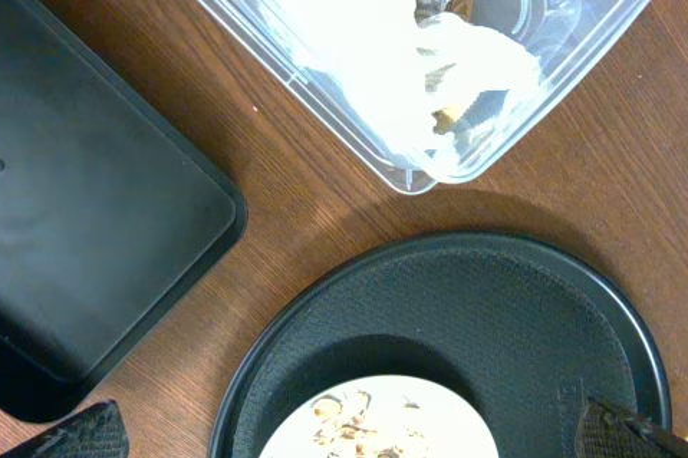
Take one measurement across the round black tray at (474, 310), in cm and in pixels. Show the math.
Actual size ~ 33.3 cm
Edge pixels: (235, 375), (662, 373)
Size in pixels = sqrt((662 - 235)**2 + (375 - 373)**2) = 427 px
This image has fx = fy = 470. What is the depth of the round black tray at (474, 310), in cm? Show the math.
Depth = focal length * actual size / size in pixels = 470 * 33.3 / 427 = 36.7 cm
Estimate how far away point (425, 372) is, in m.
0.35
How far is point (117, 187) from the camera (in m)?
0.29
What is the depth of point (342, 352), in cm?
33.5
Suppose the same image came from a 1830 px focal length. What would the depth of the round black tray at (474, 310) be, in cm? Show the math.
Depth = focal length * actual size / size in pixels = 1830 * 33.3 / 427 = 142.7 cm
